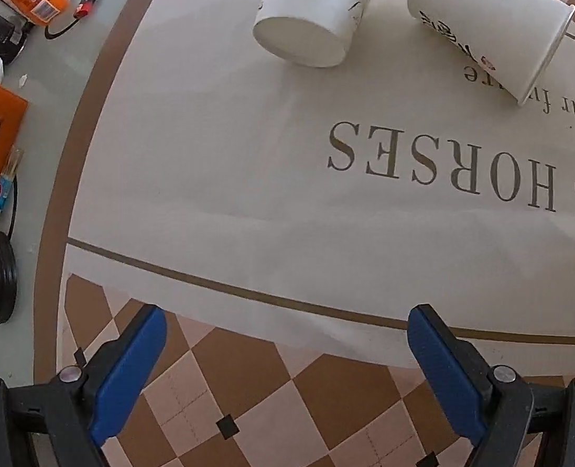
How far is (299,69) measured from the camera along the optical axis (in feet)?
0.583

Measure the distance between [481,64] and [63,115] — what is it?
0.316 meters

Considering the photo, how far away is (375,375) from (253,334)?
0.225 feet

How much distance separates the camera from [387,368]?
152mm

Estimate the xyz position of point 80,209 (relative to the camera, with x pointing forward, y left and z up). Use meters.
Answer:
(0.199, 0.150, 0.015)

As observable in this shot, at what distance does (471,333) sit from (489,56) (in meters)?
0.146

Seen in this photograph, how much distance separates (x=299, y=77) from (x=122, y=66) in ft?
0.484

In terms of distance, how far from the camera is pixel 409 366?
0.150m

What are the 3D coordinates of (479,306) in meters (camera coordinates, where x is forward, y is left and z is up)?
(0.146, -0.102, -0.040)

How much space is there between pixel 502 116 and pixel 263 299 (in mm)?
176

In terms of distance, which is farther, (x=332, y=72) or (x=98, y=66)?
(x=98, y=66)

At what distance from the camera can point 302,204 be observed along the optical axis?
0.169 metres

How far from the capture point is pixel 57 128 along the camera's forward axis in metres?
0.216

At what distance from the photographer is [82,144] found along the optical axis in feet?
0.676

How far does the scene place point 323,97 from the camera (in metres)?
0.173

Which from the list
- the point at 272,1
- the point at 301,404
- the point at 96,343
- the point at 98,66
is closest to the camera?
the point at 272,1

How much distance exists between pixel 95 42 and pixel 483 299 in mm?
361

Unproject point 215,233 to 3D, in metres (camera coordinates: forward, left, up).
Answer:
(0.177, 0.040, 0.000)

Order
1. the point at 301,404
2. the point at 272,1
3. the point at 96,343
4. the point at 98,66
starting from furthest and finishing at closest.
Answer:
the point at 98,66 → the point at 96,343 → the point at 301,404 → the point at 272,1

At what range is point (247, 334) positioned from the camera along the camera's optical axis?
16.7 cm

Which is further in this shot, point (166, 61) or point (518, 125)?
point (166, 61)

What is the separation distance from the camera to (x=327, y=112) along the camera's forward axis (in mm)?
172

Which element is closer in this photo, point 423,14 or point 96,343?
point 423,14
